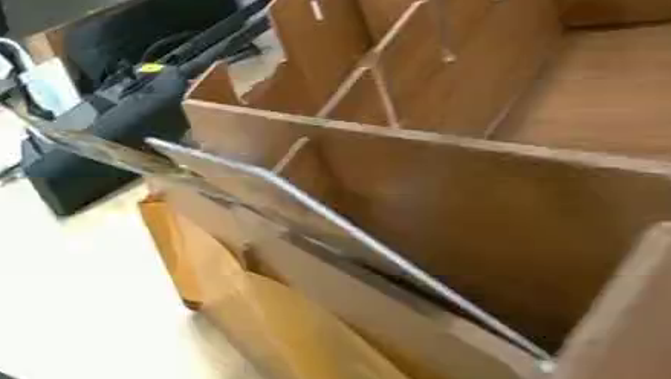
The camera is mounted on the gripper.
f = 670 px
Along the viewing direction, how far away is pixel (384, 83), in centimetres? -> 17.8 centimetres
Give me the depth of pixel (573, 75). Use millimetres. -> 200 millimetres
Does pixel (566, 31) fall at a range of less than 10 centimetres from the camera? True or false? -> False
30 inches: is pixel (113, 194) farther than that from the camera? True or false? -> False
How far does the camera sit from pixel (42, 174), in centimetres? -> 41.7 centimetres
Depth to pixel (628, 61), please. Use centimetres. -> 19.1 centimetres
